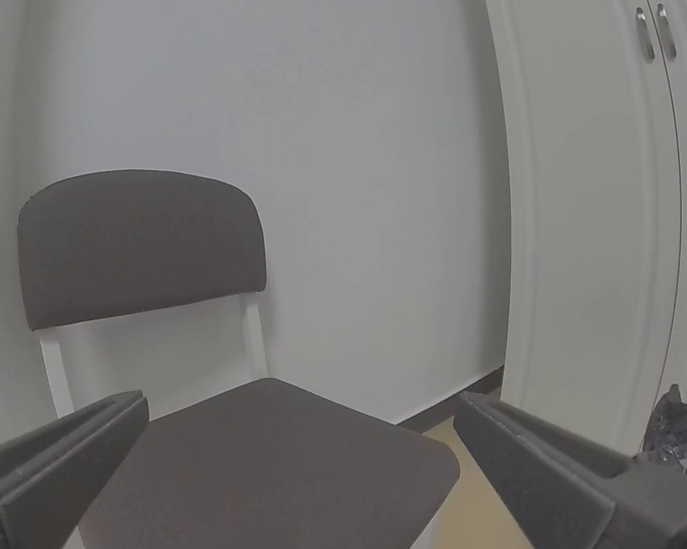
depth gap pixel x=474, y=374 vs pixel x=169, y=25 (mm):
705
distance from pixel x=375, y=209 to pixel x=314, y=16 (mm):
503
measured distance pixel x=346, y=532 to pixel x=59, y=210 (mm):
479
pixel x=59, y=210 depth from viewpoint (mm):
326
depth reading for pixel x=314, y=16 (mm):
666
depth of pixel x=400, y=180 (mm):
872
pixel x=375, y=209 distance from lens (mm):
839
